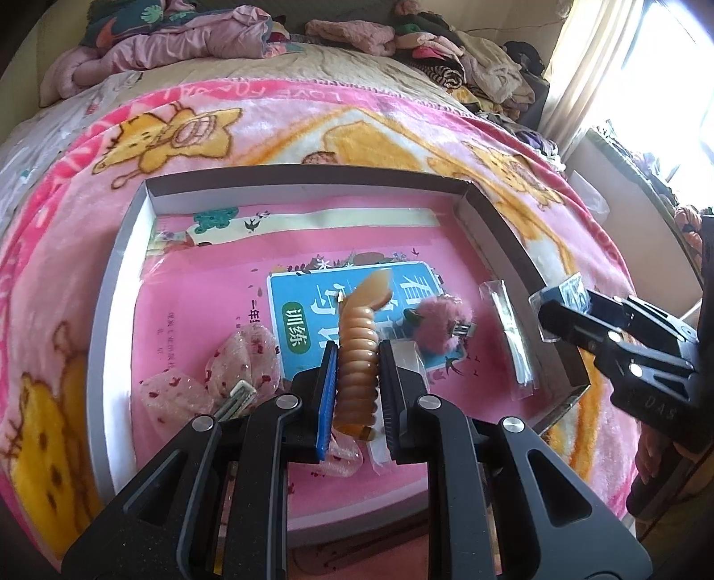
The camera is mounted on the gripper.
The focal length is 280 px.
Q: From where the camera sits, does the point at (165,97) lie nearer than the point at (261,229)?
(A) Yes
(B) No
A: B
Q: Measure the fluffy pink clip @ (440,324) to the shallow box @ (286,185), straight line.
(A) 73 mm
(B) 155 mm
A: B
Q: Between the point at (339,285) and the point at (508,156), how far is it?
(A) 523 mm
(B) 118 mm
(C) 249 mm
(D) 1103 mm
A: A
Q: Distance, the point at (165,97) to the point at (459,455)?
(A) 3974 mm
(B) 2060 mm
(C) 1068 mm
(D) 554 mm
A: D
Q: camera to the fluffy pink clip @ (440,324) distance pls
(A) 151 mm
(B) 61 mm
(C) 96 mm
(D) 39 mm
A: A
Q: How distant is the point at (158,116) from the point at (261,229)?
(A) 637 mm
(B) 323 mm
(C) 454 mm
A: B
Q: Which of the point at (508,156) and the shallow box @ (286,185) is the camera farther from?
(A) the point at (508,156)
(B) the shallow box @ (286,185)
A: A
